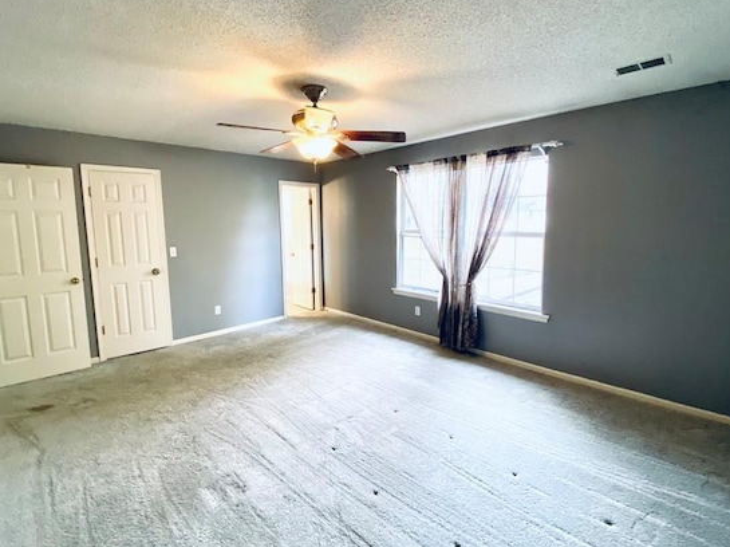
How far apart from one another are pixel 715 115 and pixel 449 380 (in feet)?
9.40

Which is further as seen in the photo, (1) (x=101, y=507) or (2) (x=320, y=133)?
(2) (x=320, y=133)

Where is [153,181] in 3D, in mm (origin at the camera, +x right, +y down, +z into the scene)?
(-2472, -1078, 4160)

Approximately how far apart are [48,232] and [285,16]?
3.42 meters

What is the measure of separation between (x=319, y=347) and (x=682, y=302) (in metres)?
3.42

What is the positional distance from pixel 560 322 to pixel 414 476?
7.00 feet

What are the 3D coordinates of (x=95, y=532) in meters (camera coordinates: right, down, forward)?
(-1.32, 1.27, 1.82)

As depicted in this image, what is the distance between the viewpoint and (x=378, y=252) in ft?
16.8

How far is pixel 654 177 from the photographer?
2.79 meters

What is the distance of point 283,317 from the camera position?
18.3 ft

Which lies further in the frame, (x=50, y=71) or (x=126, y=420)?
(x=126, y=420)

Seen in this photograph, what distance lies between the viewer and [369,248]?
5239mm

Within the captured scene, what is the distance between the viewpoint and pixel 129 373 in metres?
3.68

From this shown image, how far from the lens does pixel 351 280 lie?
5.59 metres

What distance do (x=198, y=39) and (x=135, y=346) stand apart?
3.63 metres

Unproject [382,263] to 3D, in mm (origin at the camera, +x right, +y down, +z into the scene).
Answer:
(250, -149, 5088)

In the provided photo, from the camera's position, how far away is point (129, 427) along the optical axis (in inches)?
107

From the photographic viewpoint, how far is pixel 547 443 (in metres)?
2.49

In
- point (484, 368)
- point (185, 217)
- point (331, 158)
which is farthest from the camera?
point (331, 158)

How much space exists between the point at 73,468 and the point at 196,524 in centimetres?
105

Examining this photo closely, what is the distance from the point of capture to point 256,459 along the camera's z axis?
7.72 ft

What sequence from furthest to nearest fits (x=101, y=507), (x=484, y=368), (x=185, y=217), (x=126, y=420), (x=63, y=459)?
1. (x=185, y=217)
2. (x=484, y=368)
3. (x=126, y=420)
4. (x=63, y=459)
5. (x=101, y=507)
